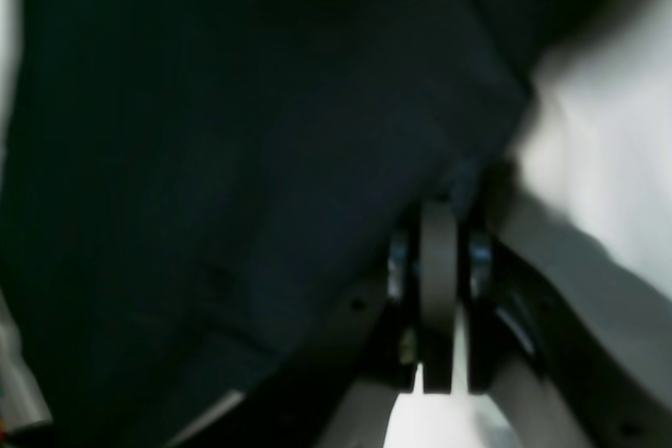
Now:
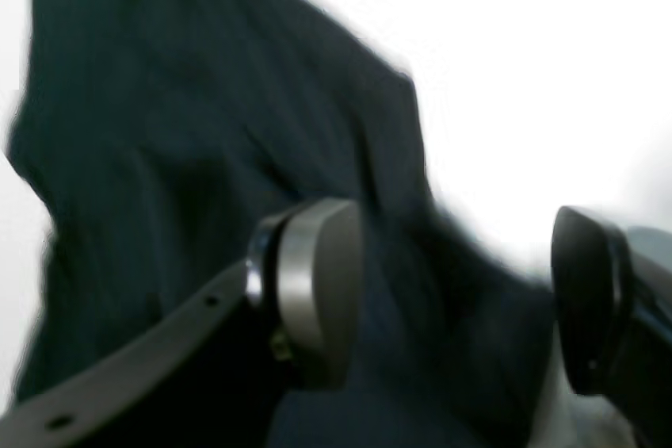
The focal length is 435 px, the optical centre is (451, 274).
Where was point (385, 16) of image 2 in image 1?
out of view
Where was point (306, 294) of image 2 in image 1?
moved
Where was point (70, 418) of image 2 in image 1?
on the gripper
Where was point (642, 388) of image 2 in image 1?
on the gripper
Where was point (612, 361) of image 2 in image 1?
on the gripper
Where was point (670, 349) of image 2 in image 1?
on the gripper
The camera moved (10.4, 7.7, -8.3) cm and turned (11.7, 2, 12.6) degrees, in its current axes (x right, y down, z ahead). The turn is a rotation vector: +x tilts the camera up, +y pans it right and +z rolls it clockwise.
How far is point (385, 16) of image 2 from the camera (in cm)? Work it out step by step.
Match in image 1: out of view, so can't triangulate
Depth by eye ~ 17.3 cm
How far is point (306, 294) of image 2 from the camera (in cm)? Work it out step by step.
Match in image 1: it moved, so can't triangulate
Depth by eye ~ 7.9 cm
